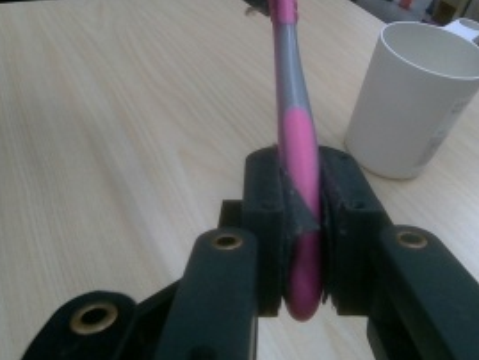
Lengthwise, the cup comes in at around 12 cm.
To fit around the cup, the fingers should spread 7 cm.
